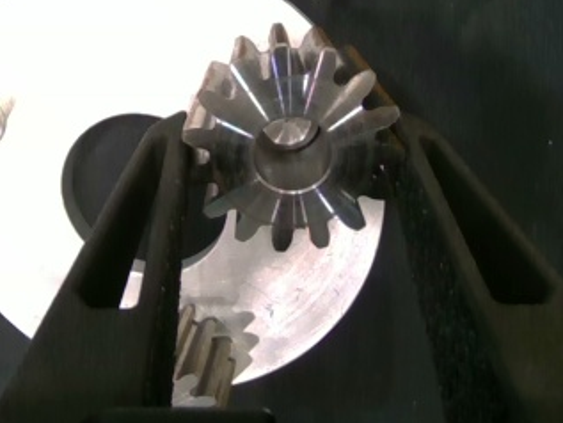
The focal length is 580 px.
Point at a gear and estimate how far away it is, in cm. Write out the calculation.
Location: (283, 128)
Endpoints: (256, 229), (321, 30)
Size in pixels = sqrt((321 - 256)**2 + (229 - 30)**2) = 209 px
Actual size ~ 4.2 cm
Depth = focal length * actual size / size in pixels = 580 * 4.2 / 209 = 11.7 cm
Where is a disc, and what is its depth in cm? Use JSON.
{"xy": [102, 34], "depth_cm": 15.1}
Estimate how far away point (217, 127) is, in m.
0.11
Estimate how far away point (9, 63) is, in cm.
15.9
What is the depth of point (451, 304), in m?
0.08
